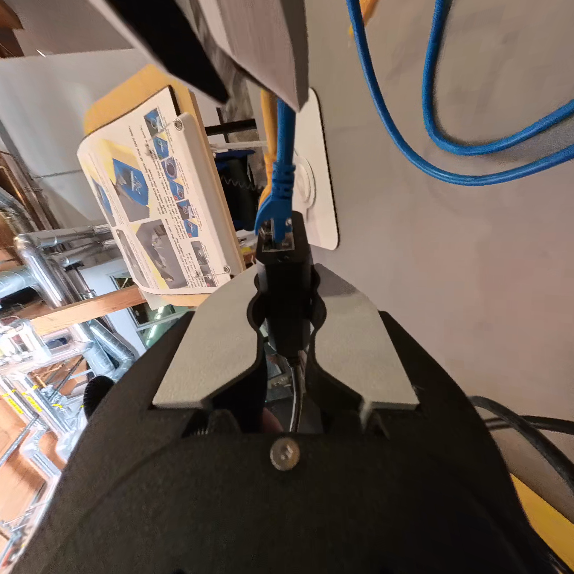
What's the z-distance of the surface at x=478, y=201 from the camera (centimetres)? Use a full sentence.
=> In this image, the depth of the surface at x=478, y=201 is roughly 18 centimeters.
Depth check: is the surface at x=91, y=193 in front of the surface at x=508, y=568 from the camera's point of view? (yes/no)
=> No
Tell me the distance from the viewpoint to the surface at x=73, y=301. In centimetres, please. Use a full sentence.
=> The range from the camera to the surface at x=73, y=301 is 266 centimeters.
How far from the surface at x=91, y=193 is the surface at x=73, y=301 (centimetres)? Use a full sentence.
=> Taking depth into account, the surface at x=73, y=301 and the surface at x=91, y=193 are 204 centimeters apart.
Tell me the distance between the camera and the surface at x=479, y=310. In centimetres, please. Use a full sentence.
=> From where the picture was taken, the surface at x=479, y=310 is about 20 centimeters away.
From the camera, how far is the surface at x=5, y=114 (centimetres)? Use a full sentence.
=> Measured from the camera, the surface at x=5, y=114 is 319 centimeters away.
